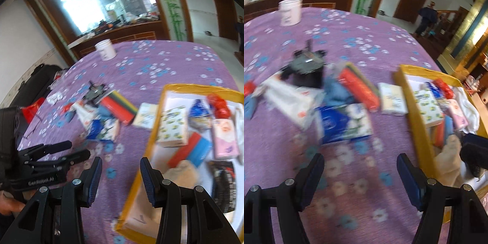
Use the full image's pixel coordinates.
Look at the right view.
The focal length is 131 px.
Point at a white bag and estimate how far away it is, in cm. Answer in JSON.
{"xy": [291, 101], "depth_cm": 17.1}
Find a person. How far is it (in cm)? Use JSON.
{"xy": [425, 19], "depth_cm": 202.7}
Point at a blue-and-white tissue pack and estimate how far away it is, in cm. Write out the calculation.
Position in the image: (343, 122)
Opposite edges: (316, 126), (369, 118)
Size in the image = √((369 − 316)² + (126 − 118)²) = 54 px
Actual size ≈ 7.5 cm
Distance = focal length × actual size / size in the image = 131 × 7.5 / 54 = 18.2 cm
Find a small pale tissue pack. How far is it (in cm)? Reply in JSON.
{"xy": [393, 101], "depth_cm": 23.0}
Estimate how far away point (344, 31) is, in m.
0.383
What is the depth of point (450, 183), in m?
0.165
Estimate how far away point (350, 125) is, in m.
0.178
